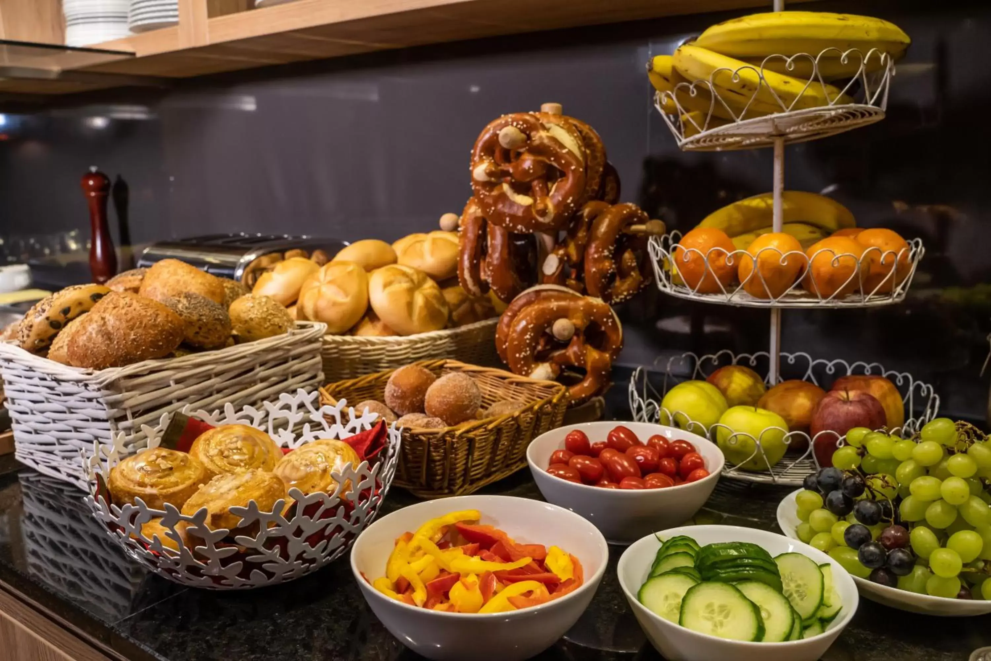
Question: What's the range from the camera to the bowl of cherry tomato at pixel (625, 474)?
Answer: 98.1 centimetres

Question: How far off is the wicker basket at pixel (467, 440) from whoever took this picture?
Answer: 103.2 centimetres

Question: How far are the white wire tier plate at pixel (789, 368) and the banana at pixel (803, 34) from each other?
Answer: 44.3 centimetres

Question: Using depth, how far is the bowl of cherry tomato at pixel (625, 474) from the wicker basket at pixel (467, 440)?
Answer: 15.2 centimetres

Question: Compare the depth of the spot at (268, 10) and the white wicker basket at pixel (276, 532); which is closer to the camera?
Answer: the white wicker basket at pixel (276, 532)

Question: What's the range from the camera to the banana at pixel (803, 34)?
Answer: 101.8 centimetres

